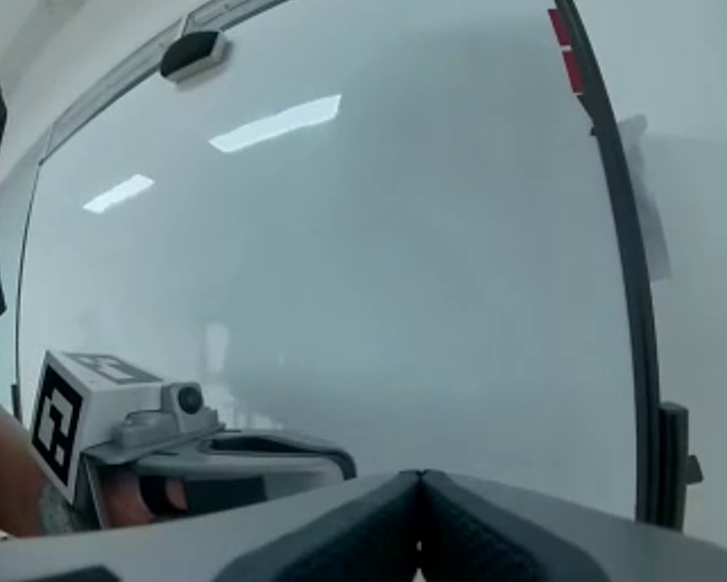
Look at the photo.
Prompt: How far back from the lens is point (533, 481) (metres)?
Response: 0.241 metres

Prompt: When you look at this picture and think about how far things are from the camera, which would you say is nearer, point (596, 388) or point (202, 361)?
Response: Point (596, 388)

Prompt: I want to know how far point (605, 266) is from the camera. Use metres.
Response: 0.239 metres

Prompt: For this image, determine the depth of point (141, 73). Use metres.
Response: 0.589 metres

